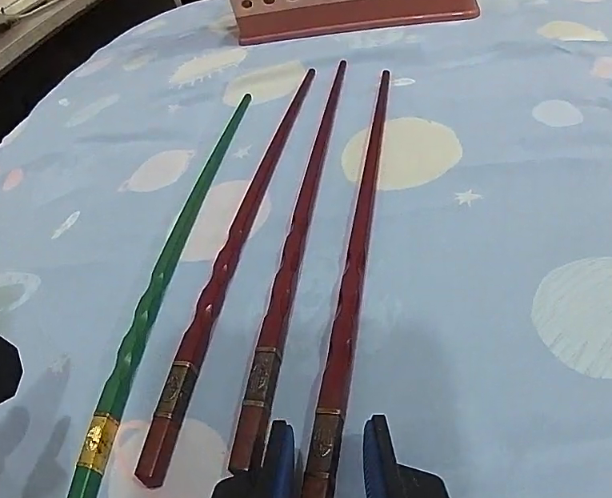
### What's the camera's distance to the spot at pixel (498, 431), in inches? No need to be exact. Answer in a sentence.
The image puts the spot at pixel (498, 431) at a depth of 5 inches.

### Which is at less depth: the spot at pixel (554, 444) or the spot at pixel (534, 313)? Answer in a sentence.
In the comparison between the spot at pixel (554, 444) and the spot at pixel (534, 313), the closer to the camera is the spot at pixel (554, 444).

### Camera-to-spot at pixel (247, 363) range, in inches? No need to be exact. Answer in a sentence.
From where the picture was taken, the spot at pixel (247, 363) is about 6 inches away.

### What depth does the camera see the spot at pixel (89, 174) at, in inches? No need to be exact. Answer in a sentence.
Relative to the camera, the spot at pixel (89, 174) sits at a depth of 11 inches.

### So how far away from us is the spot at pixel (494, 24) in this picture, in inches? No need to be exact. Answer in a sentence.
The distance between the lens and the spot at pixel (494, 24) is 12 inches.

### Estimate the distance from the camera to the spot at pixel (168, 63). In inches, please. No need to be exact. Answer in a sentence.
The spot at pixel (168, 63) appears at a camera distance of 15 inches.

